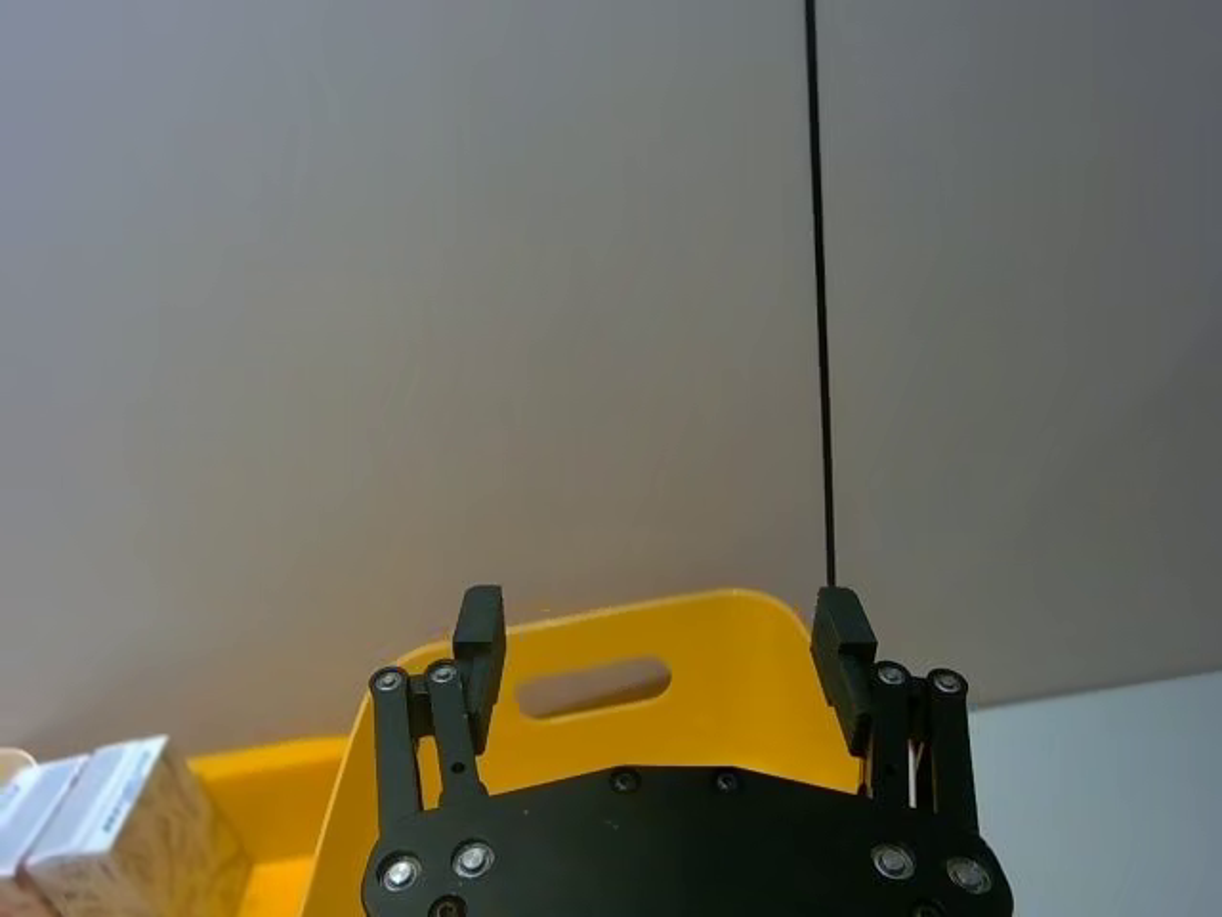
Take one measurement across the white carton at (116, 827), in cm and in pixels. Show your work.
True span: about 8.3 cm
Endpoints: (48, 827), (228, 827)
Span in pixels = 228 - 48 = 180 px
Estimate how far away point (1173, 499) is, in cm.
36.4
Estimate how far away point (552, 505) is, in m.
0.353
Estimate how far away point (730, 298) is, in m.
0.313
